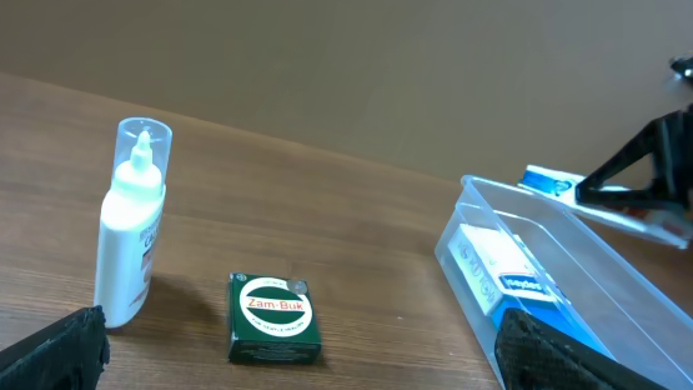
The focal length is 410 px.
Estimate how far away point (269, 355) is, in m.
0.283
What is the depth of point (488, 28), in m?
0.566
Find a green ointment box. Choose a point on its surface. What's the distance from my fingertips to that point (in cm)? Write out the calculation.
Where the fingertips would meet: pixel (301, 328), depth ≈ 9.5 cm
Green ointment box: pixel (274, 333), depth ≈ 28.0 cm
Forward = object depth - fingertip depth = 28.0 - 9.5 = 18.5 cm
Right of the fingertips ≈ -2.1 cm
Down from the fingertips ≈ 6.9 cm
Straight-line distance = √(forward² + right² + down²) = √(18.5² + (-2.1)² + 6.9²) = 19.9 cm
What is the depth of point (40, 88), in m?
0.541
